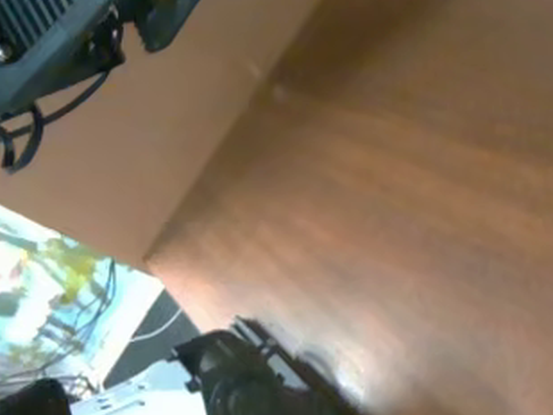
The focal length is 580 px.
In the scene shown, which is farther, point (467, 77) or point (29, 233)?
point (29, 233)

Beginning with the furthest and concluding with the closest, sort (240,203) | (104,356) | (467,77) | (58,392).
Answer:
(104,356) > (240,203) > (467,77) > (58,392)

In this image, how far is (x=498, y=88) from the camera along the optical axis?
2.092 feet

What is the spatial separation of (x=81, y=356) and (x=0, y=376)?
0.994 ft

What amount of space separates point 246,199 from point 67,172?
0.921 ft

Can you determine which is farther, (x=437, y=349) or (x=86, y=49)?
(x=437, y=349)

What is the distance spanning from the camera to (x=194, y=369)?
1.627 feet

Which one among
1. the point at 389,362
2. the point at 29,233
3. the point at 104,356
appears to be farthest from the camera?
the point at 104,356

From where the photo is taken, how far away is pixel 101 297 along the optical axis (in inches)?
103.08

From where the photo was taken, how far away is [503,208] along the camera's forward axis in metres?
0.56

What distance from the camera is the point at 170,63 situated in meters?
0.97

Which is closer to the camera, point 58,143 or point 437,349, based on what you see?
point 437,349

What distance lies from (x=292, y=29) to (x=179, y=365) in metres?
0.72

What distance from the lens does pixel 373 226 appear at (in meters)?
0.68

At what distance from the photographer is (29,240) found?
95.11 inches

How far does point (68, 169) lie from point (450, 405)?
2.268 ft

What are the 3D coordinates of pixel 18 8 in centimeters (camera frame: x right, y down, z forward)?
(-10.3, -8.1, 25.1)

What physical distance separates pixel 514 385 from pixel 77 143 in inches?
28.90

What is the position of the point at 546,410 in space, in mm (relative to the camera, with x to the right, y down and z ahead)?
(215, 162, 437)

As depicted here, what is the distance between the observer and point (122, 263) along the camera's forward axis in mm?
1039

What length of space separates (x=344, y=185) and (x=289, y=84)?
0.30 meters

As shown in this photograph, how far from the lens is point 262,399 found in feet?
1.64

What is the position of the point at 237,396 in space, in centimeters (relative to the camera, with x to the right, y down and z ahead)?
(-3.0, 15.4, 48.3)
